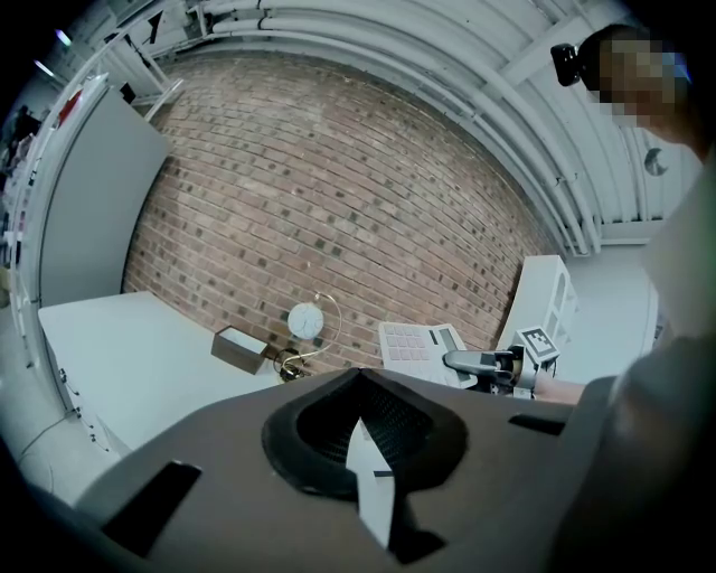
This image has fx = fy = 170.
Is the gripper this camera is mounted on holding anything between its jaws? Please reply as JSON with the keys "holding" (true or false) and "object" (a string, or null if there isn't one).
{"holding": false, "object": null}
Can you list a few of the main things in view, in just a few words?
Brick wall, white table, box, round white object, person
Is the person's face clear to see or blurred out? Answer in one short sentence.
The person's face is blurred out with pixelation.
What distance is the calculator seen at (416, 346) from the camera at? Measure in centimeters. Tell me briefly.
Close to 25.2 centimetres.
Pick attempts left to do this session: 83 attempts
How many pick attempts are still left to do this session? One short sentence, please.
There are 83 attempts left to do this session.
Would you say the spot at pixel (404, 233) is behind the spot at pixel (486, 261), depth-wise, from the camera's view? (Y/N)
N
